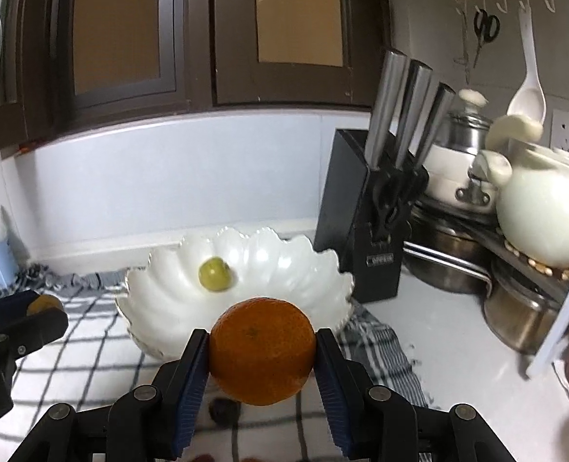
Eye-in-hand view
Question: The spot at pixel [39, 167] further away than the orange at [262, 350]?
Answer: yes

